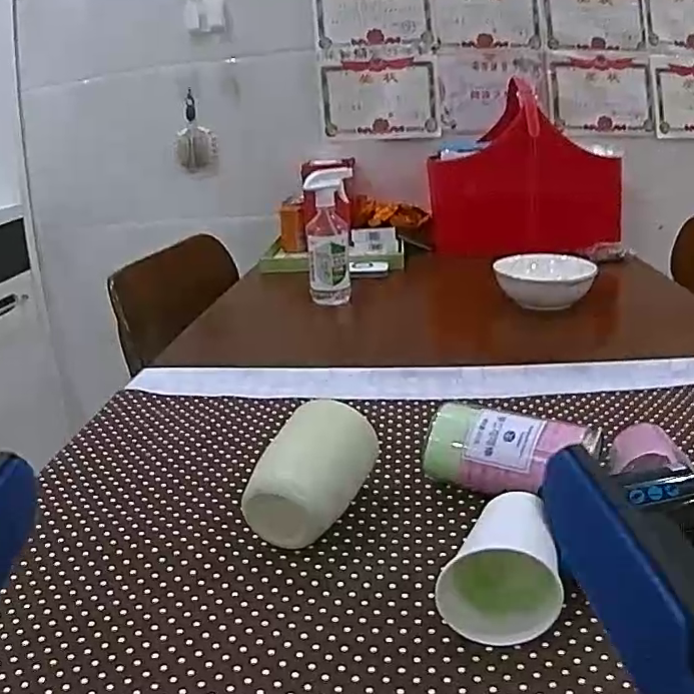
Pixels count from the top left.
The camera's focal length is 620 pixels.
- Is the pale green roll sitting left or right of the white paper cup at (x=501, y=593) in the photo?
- left
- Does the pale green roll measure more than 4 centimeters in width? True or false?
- true
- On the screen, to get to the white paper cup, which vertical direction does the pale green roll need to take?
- down
